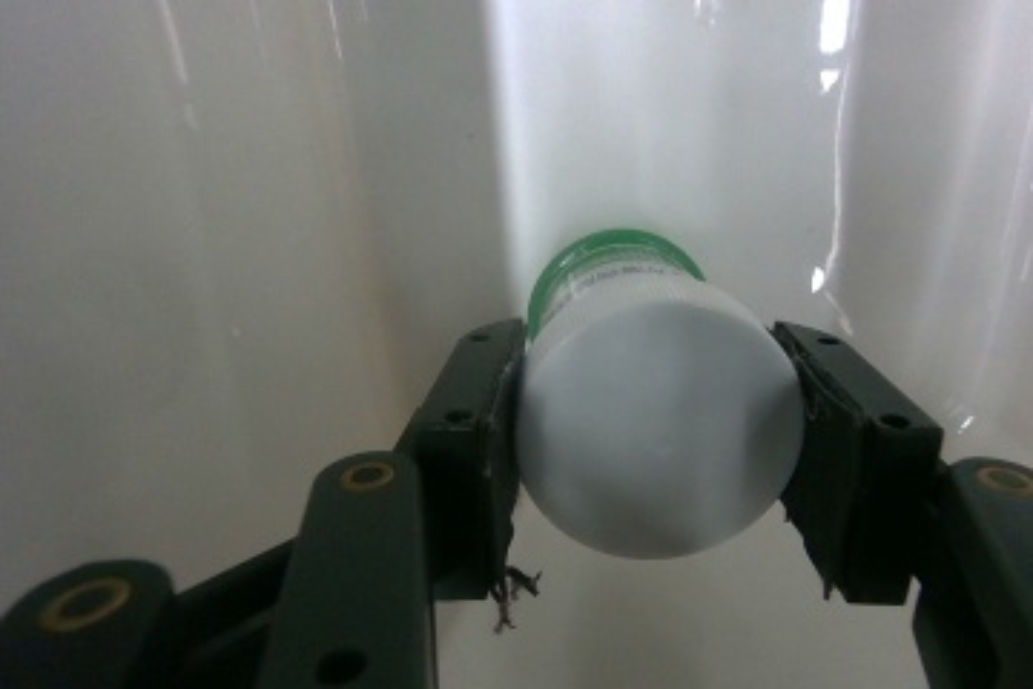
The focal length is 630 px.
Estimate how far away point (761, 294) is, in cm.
15.2
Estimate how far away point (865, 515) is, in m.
0.07
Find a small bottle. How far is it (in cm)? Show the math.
Position in the image: (658, 409)
Endpoints: (524, 382), (801, 410)
Apparent size = √((801 - 524)² + (410 - 382)²) = 278 px
Physical size ≈ 3.8 cm
Distance = focal length × physical size / apparent size = 630 × 3.8 / 278 = 8.6 cm
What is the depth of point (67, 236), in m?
0.14
